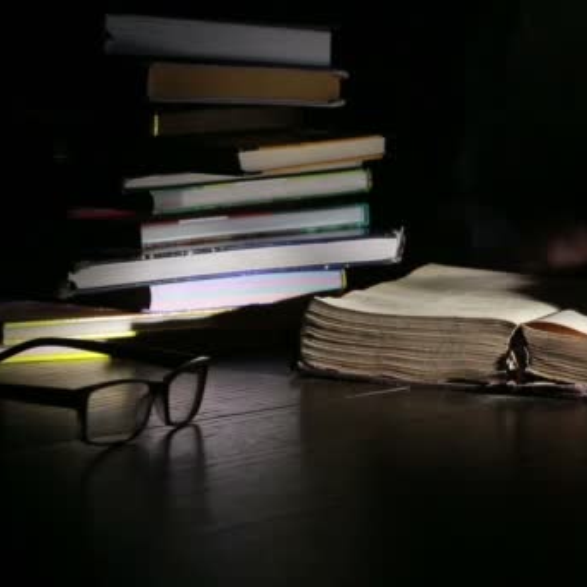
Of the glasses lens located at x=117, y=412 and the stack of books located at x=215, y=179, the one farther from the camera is the stack of books.
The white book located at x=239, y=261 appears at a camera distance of one hundred fifty-four centimetres.
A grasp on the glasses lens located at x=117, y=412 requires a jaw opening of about five centimetres.
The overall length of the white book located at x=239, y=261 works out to twenty-six centimetres.
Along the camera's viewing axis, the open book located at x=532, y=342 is one hundred twenty-nine centimetres out.
